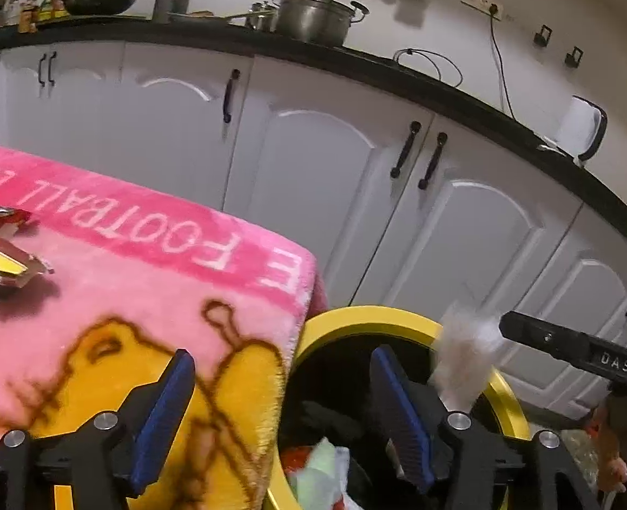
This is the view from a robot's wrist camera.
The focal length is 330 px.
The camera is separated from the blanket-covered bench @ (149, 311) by 18.5 cm.
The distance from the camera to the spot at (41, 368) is 12.5 cm.
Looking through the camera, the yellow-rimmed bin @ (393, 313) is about 33.5 cm away.
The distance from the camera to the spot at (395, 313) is 33.5 cm.
